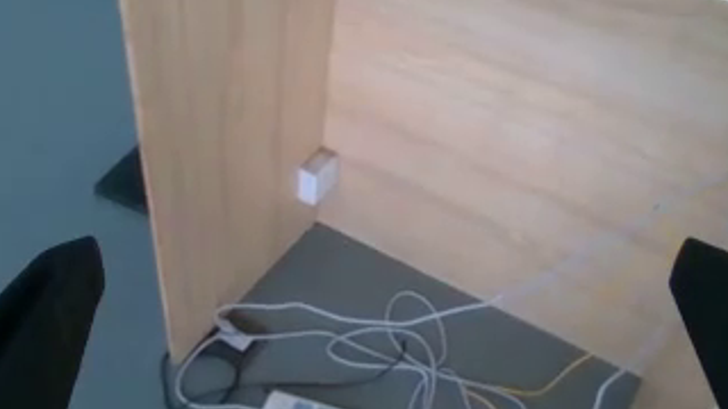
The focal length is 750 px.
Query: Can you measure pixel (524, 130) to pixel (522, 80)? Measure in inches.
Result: 3.4 in
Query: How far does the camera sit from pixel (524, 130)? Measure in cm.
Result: 124.2 cm
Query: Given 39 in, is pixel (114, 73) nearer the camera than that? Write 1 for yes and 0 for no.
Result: 0
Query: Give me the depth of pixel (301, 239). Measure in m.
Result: 1.567 m
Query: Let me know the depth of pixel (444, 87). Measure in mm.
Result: 1263 mm
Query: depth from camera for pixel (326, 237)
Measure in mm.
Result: 1576 mm
